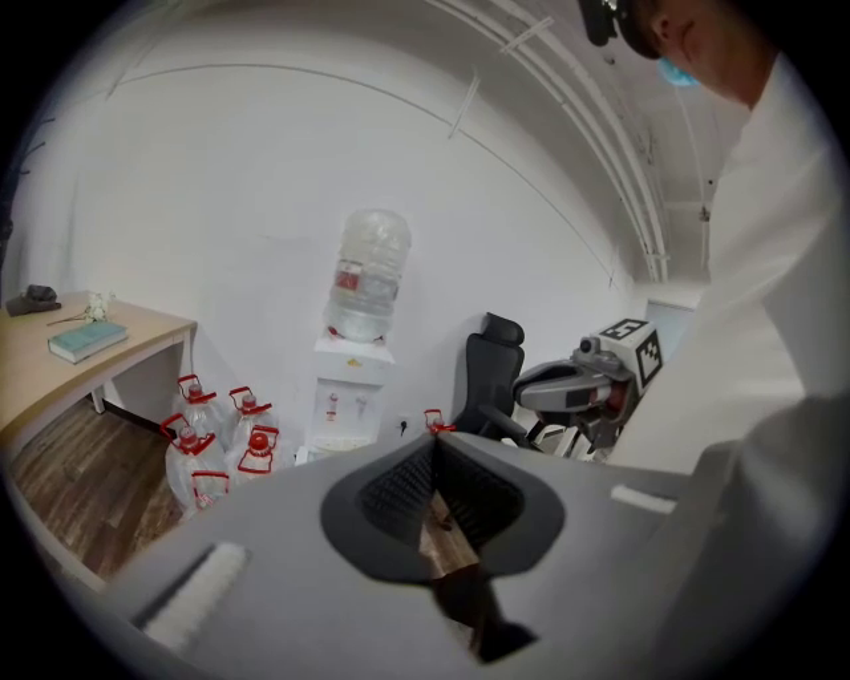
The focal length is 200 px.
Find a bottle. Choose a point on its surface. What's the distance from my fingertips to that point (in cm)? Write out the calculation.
Where the fingertips would meet: pixel (437, 429), depth ~ 11.0 cm
Bottle: pixel (376, 237), depth ~ 63.4 cm
Forward = object depth - fingertip depth = 63.4 - 11.0 = 52.4 cm
Right of the fingertips ~ -17.1 cm
Down from the fingertips ~ -40.0 cm
Straight-line distance = sqrt(forward**2 + right**2 + down**2) = sqrt(52.4**2 + (-17.1)**2 + (-40.0)**2) = 68.1 cm
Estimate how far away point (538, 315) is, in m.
1.394
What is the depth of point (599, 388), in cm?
17.1
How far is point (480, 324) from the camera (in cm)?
120.3
